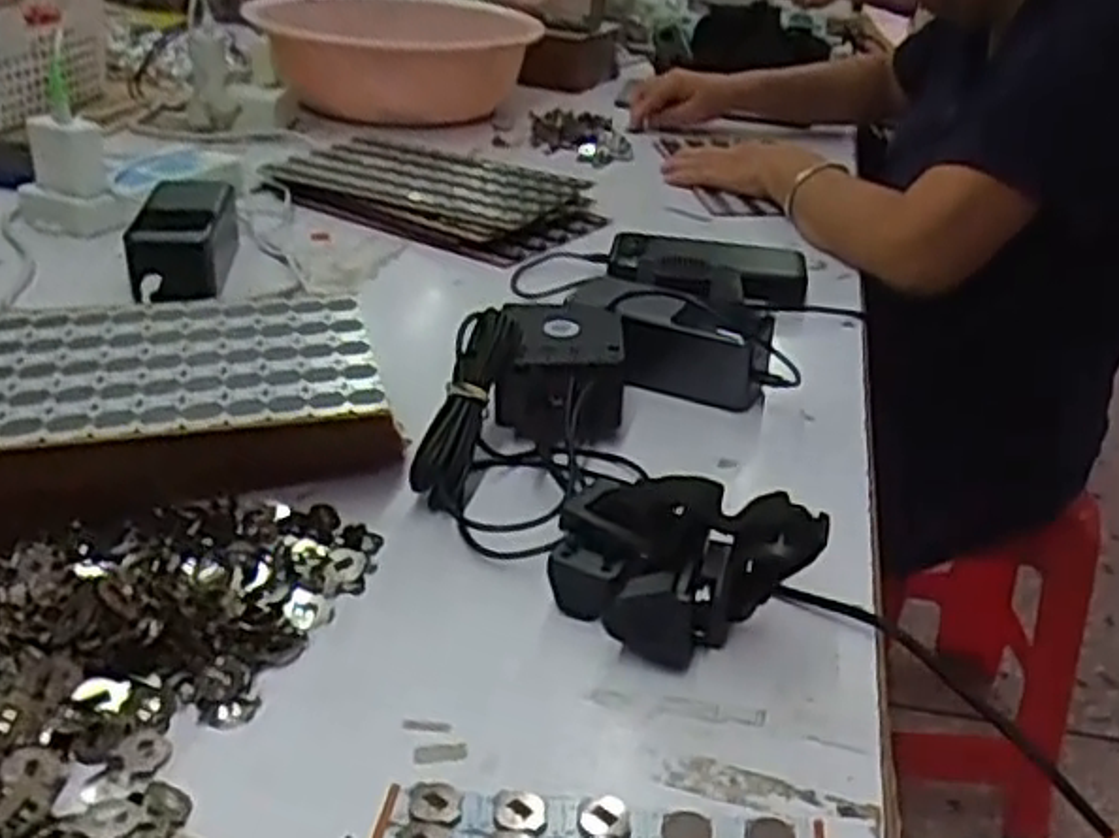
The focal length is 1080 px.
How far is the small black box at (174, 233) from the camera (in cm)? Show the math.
Edges: (181, 179), (181, 301)
True size ≈ 9.0 cm
Size in the image = 301 - 179 = 122 px
Distance = focal length * true size / size in the image = 1080 * 9.0 / 122 = 79.7 cm
